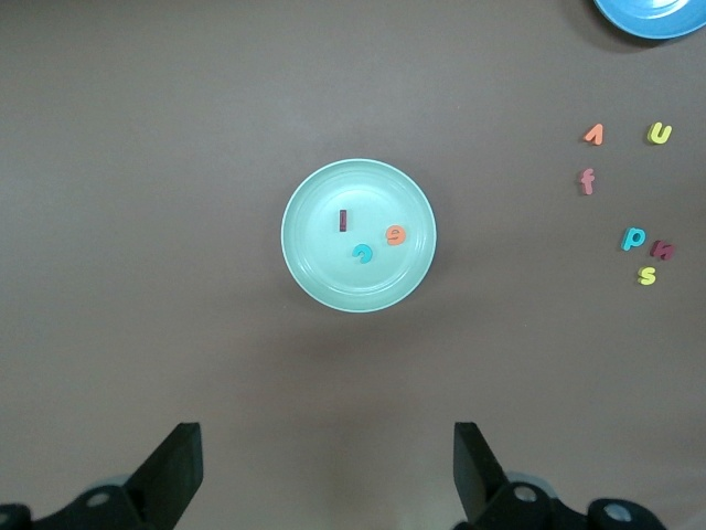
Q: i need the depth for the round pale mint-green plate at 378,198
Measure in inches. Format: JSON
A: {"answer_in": 21.8}
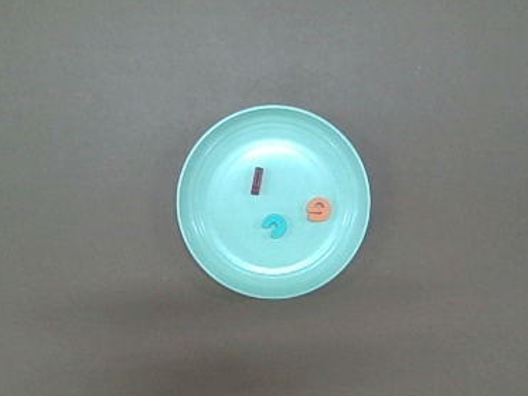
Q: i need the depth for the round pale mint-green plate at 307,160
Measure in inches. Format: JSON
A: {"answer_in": 22.5}
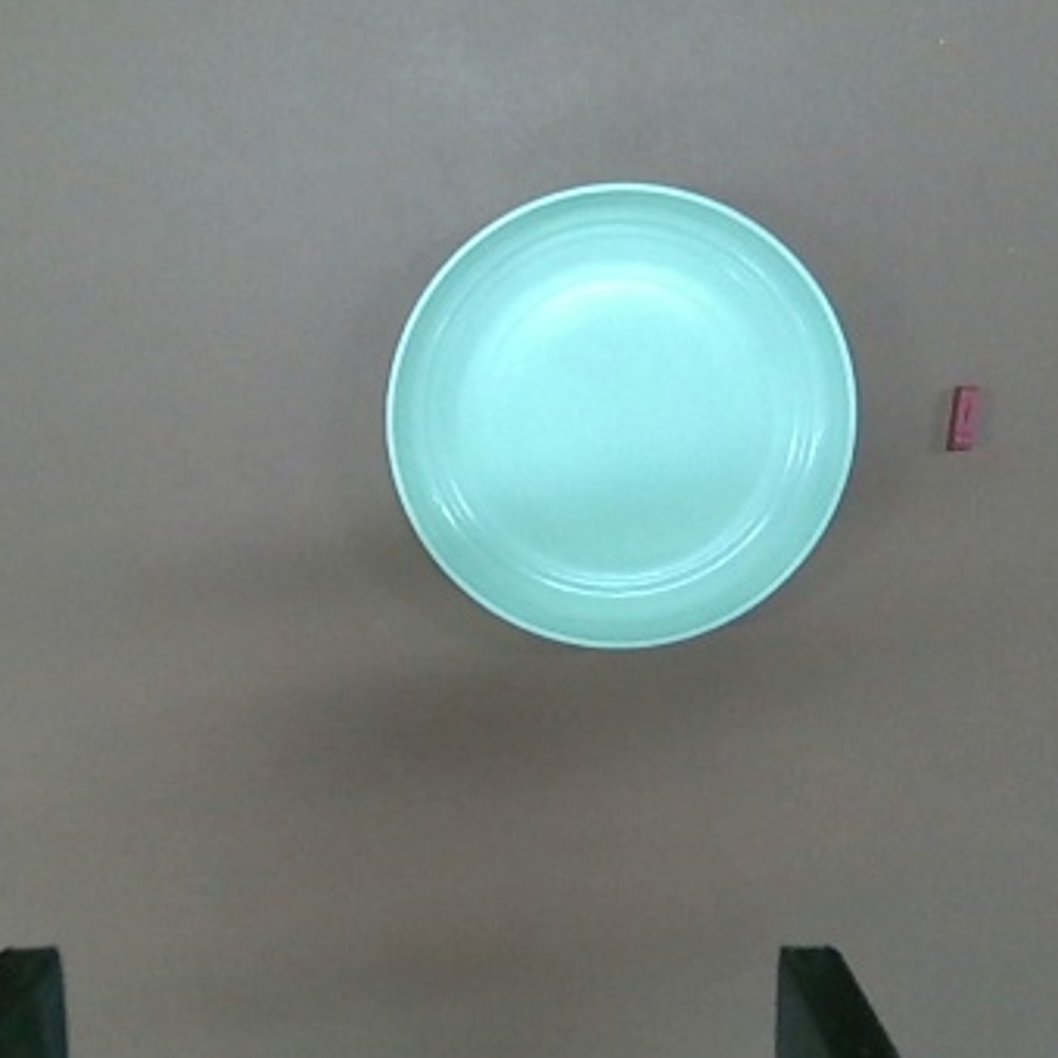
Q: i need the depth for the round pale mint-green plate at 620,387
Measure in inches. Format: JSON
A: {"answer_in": 20.7}
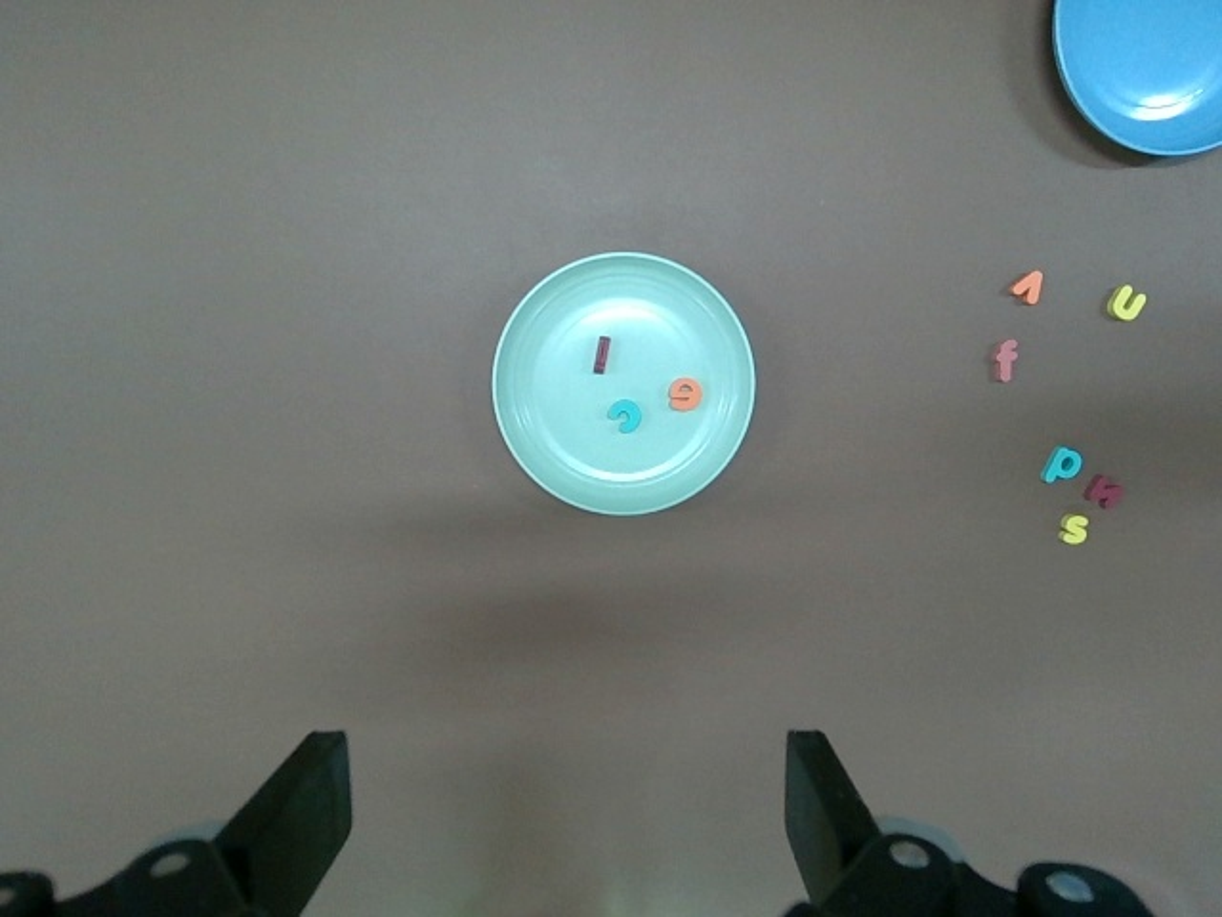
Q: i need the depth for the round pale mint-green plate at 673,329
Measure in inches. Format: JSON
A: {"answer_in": 22.4}
